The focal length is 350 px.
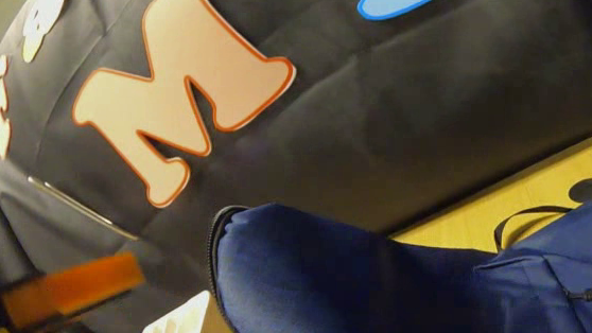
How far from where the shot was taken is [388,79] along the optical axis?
0.423 meters

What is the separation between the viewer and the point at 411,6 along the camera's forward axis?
37.7 cm

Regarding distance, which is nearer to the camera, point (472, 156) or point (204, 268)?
point (472, 156)

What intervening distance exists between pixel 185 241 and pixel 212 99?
1.083 ft

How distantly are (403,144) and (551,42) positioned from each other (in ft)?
0.881

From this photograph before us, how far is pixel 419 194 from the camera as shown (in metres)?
0.494

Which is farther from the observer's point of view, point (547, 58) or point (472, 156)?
point (472, 156)

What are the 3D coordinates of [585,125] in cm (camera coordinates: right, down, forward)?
(41.7, -9.3, 37.2)

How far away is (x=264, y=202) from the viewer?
1.857 ft

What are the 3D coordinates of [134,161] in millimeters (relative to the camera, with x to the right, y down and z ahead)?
(-303, -23, 577)

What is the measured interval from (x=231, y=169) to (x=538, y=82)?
0.476 metres

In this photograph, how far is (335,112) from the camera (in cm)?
46.3

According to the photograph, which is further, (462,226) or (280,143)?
(280,143)

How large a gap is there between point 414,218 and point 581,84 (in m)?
0.365

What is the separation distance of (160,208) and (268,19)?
16.28 inches

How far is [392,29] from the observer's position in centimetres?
39.6

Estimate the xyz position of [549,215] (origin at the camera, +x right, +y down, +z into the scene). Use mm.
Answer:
(297, 59, 318)

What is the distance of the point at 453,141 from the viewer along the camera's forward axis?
17.15 inches

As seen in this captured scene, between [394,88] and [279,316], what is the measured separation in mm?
388

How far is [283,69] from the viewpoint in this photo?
45.7 centimetres

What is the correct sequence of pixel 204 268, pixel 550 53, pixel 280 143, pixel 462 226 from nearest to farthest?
pixel 550 53
pixel 462 226
pixel 280 143
pixel 204 268

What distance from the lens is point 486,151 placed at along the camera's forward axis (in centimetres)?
43.0

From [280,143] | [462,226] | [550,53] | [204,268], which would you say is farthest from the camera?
[204,268]
